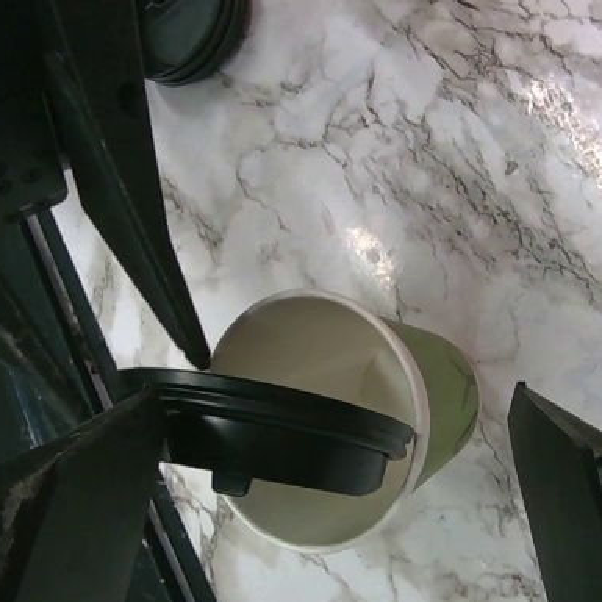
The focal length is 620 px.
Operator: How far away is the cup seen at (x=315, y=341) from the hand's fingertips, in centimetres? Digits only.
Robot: 9.2
